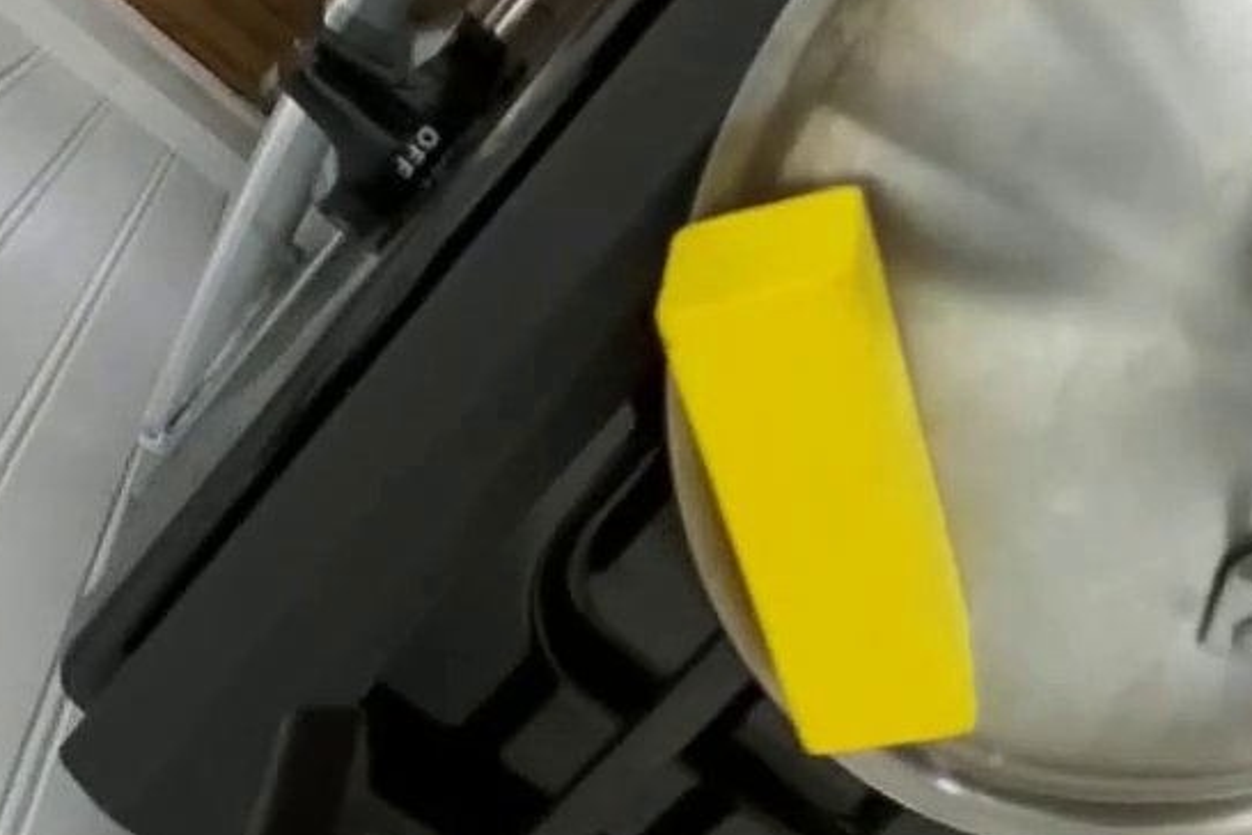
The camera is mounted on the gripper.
Going left to right through the image, is the steel lid the first of the whole block near <822, 478> and the steel lid you would count? -> no
If this shot were printed on clear film and looked at from the front, would the whole block near <822, 478> appear on the right or left of the steel lid? -> left
Suppose the photo is turned upside down. Does the whole block near <822, 478> end up nearer the bottom than the steel lid? -> no
